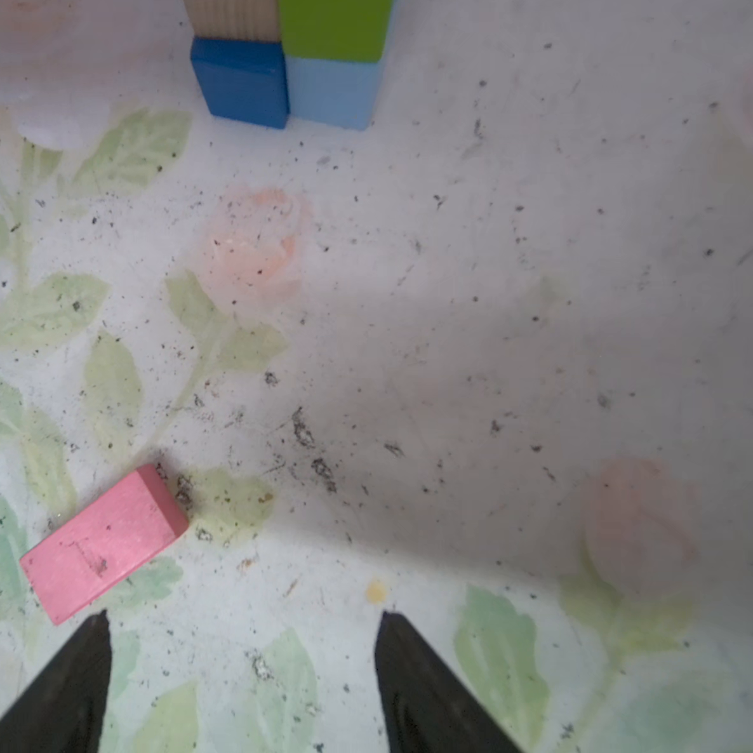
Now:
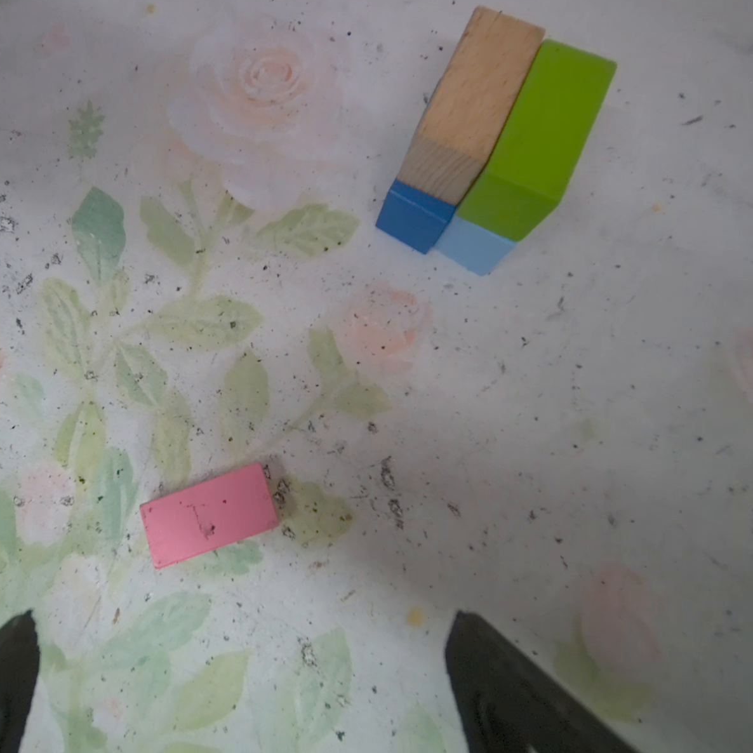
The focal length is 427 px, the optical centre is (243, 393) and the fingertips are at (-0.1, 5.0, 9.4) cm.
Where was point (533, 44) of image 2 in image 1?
out of view
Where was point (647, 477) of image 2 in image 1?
[643, 328]
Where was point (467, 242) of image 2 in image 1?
[324, 89]
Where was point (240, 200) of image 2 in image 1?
[44, 145]
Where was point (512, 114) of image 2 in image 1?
out of view
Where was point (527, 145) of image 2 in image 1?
out of view
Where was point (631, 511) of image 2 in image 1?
[628, 382]
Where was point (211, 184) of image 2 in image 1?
[5, 137]
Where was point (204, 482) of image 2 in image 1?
[85, 509]
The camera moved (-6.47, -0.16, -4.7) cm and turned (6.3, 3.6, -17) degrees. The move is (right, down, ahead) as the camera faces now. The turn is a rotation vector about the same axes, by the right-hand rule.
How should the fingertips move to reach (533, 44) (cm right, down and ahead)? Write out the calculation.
In image 1: out of view, so can't triangulate
Depth: about 16.6 cm
Right of the camera: about 11.3 cm
Down from the camera: about -12.7 cm
Offset = (right, down, depth) - fingertips = (11.3, -12.7, 16.6) - (-0.1, 5.0, 9.4) = (11.4, -17.7, 7.2) cm
Between the fingers? no
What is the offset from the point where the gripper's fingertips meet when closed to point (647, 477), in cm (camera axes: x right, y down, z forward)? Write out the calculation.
In image 1: (643, 328)
Lens distortion: small
Corrected for the turn = (643, 328) rotated by (-6.3, -3.6, 17) degrees = (592, 487)
Parallax in x = 592 - 647 = -55 px
Pixels from centre = 592 - 243 = 349 px
Depth = (focal length * move right - pixels from centre * move ahead) / parallax = (427 * (-6.47) - 349 * (-4.7)) / (-55) = (-2762.69 - (-1640.3)) / (-55) = -1122.39 / (-55) = 20.4 cm
Right of the camera: about 19.4 cm
Down from the camera: about 3.7 cm
Offset = (right, down, depth) - fingertips = (19.4, 3.7, 20.4) - (-0.1, 5.0, 9.4) = (19.5, -1.3, 11.0) cm
Between the fingers? no
